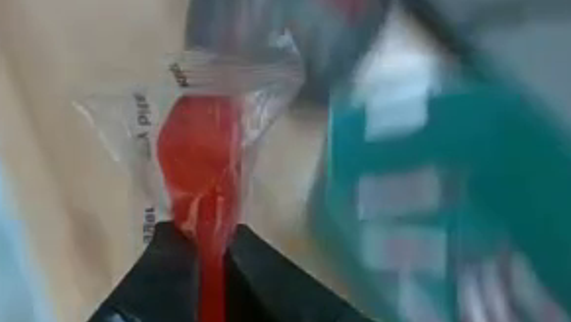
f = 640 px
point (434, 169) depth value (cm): 43.8
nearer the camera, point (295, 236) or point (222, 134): point (222, 134)
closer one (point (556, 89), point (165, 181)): point (165, 181)
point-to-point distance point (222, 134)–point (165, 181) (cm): 1.3
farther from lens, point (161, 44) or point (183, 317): point (161, 44)
